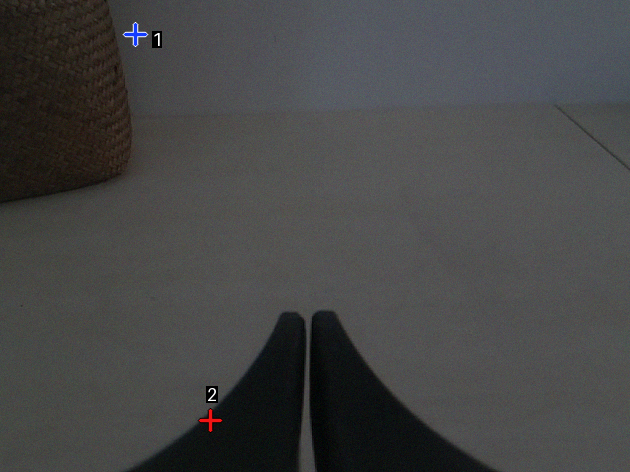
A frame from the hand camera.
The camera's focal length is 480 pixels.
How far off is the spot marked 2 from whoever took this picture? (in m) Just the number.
0.071

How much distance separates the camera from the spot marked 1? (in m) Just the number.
0.584

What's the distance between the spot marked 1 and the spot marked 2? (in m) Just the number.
0.602

